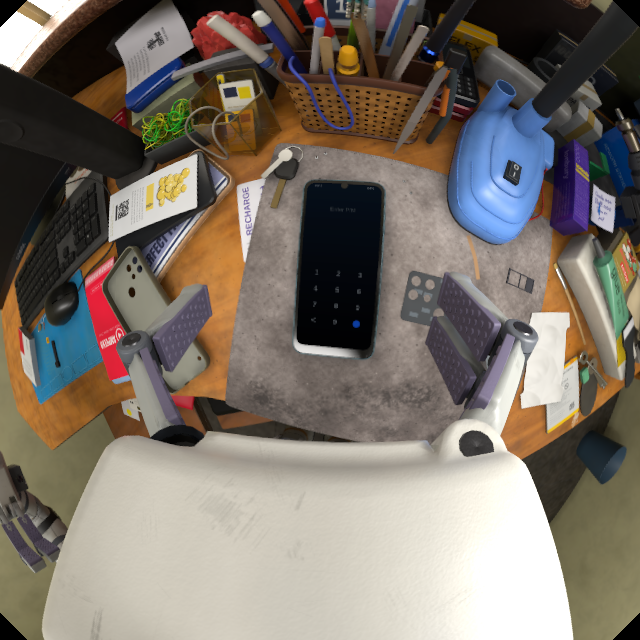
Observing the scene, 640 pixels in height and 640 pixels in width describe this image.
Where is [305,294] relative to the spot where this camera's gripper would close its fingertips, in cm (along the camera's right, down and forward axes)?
(-1.4, -1.5, 10.2)

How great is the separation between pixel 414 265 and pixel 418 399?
0.131m

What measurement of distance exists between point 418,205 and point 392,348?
0.453ft

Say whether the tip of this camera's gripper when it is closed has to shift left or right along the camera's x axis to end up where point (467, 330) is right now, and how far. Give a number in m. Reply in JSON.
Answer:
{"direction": "right", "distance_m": 0.060}

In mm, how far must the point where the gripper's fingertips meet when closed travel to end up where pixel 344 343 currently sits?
110

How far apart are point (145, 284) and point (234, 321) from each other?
0.394ft

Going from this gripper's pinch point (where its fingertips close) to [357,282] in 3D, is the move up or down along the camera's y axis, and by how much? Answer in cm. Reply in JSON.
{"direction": "up", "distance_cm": 2.5}

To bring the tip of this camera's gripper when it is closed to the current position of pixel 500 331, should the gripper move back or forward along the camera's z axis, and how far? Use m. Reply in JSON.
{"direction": "back", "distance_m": 0.046}

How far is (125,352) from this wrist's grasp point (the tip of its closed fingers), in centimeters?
9.2

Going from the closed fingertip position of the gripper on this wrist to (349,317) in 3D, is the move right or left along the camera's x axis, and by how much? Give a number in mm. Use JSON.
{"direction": "right", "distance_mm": 25}

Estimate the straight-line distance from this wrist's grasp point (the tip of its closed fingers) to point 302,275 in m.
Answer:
0.107

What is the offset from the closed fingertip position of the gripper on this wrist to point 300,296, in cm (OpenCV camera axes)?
(-1.9, -1.3, 10.3)

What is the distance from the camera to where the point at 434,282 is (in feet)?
0.737

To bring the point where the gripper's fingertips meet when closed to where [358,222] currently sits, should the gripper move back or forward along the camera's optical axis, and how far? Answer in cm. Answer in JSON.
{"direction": "forward", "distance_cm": 8.8}

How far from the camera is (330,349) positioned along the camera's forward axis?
0.236 metres

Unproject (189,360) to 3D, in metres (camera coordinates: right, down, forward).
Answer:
(-0.146, 0.045, 0.266)

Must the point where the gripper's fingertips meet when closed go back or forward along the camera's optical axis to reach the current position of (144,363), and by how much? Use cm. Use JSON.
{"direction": "back", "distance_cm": 5.6}

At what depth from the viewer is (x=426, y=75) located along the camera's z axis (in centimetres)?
13.4

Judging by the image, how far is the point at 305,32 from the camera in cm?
12.7

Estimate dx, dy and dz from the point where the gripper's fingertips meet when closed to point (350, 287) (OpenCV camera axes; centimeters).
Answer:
(2.6, -2.0, 9.7)
